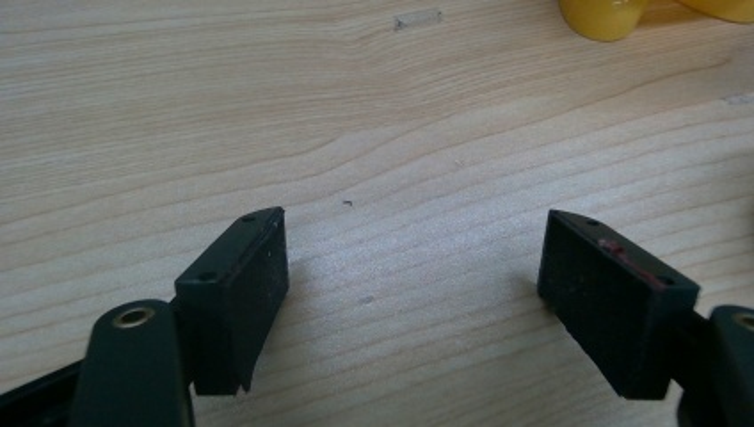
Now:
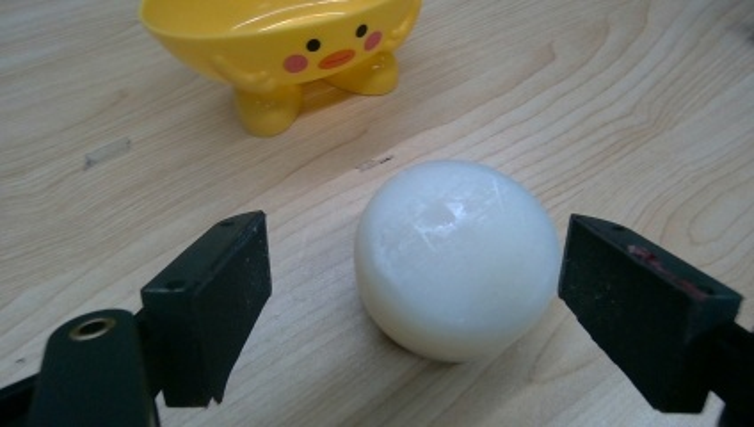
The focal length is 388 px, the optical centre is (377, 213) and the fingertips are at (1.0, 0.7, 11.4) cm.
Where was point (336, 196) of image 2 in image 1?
[701, 125]
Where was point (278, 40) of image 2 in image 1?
out of view
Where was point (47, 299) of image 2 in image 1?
[368, 149]
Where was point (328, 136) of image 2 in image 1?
[677, 56]
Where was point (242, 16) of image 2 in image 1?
out of view
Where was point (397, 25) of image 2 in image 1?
out of view
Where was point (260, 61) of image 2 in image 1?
out of view
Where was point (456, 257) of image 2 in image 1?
out of view
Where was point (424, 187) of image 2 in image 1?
out of view
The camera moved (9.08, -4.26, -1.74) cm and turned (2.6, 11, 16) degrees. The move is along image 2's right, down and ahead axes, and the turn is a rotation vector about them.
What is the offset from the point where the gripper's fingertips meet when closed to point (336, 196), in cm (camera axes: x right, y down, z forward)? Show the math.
Same point in image 1: (701, 125)
Lens distortion: small
With the camera's turn undone = (701, 125) rotated by (-2.6, -11, -16) degrees = (560, 87)
Shift in x = 560 - 336 = 224 px
Pixels from centre = 560 - 377 = 183 px
Depth = (focal length × move right - pixels from centre × move ahead) / shift = (388 × 9.08 - 183 × (-1.74)) / 224 = (3523.04 - (-318.42)) / 224 = 3841.46 / 224 = 17.1 cm
Right of the camera = (x - centre x) × depth / focal length = (336 - 377) × 17.1 / 388 = -1.8 cm
Down from the camera = (y - centre y) × depth / focal length = (196 - 213) × 17.1 / 388 = -0.7 cm
From the fingertips = (right, down, depth) - fingertips = (-1.8, -0.7, 17.1) - (1.0, 0.7, 11.4) = (-2.8, -1.4, 5.7) cm
If I closed now, would that point be between the fingertips? no
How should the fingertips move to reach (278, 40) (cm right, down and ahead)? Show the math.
Same point in image 1: out of view, so can't triangulate
Estimated depth ≈ 14.2 cm
Right of the camera = (x - centre x) × depth / focal length = (278 - 377) × 14.2 / 388 = -3.6 cm
Down from the camera = (y - centre y) × depth / focal length = (40 - 213) × 14.2 / 388 = -6.3 cm
From the fingertips = (right, down, depth) - fingertips = (-3.6, -6.3, 14.2) - (1.0, 0.7, 11.4) = (-4.6, -7.0, 2.8) cm
If I closed now, would that point be between the fingertips? no
